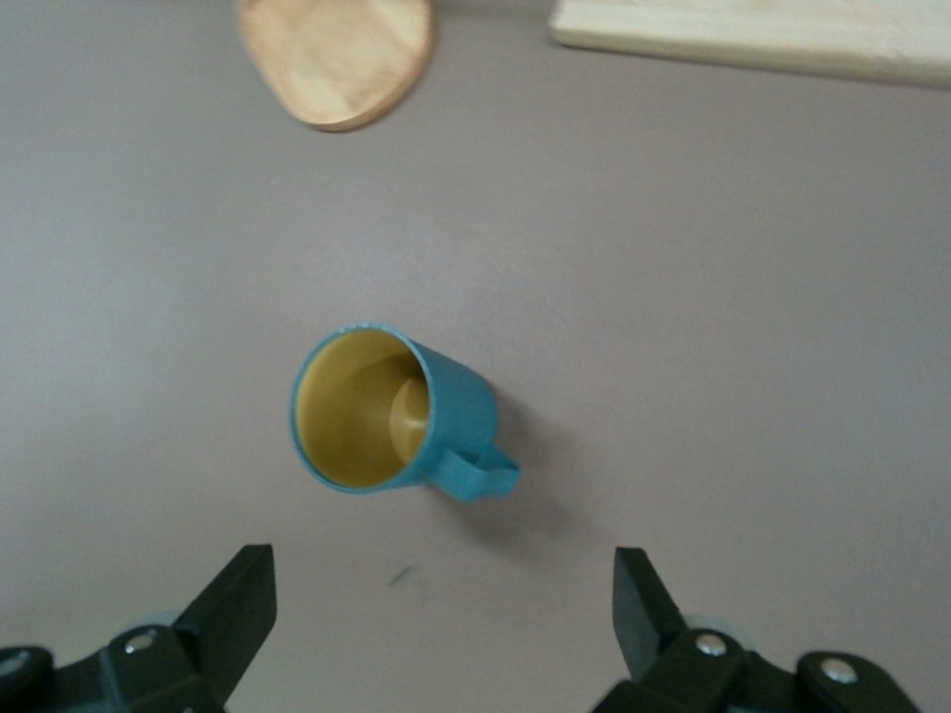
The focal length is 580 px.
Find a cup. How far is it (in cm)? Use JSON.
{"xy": [388, 415], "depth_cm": 36.4}
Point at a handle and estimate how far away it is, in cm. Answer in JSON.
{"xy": [464, 479], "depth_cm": 27.1}
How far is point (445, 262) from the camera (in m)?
0.387
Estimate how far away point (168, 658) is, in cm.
10.2
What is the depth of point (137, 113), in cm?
53.9
